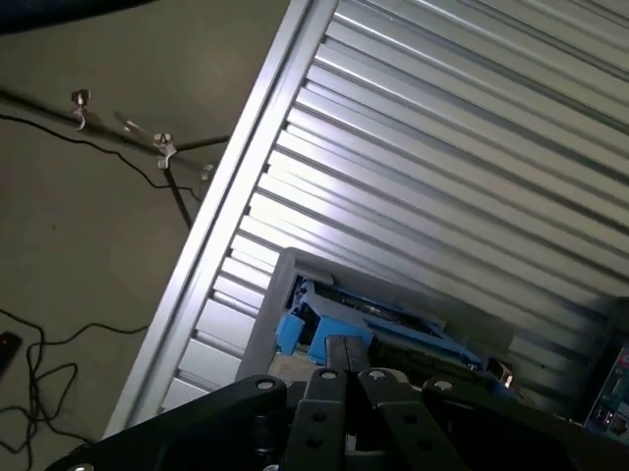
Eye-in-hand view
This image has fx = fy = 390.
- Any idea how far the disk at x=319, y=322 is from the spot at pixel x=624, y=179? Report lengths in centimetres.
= 32.2
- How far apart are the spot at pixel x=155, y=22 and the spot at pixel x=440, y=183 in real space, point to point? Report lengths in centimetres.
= 123.3
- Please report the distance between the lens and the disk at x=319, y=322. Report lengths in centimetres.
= 17.9
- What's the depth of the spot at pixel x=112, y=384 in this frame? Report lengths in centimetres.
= 123.6
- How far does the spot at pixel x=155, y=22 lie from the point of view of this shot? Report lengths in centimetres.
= 120.0
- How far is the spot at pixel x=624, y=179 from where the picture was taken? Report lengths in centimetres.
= 33.3
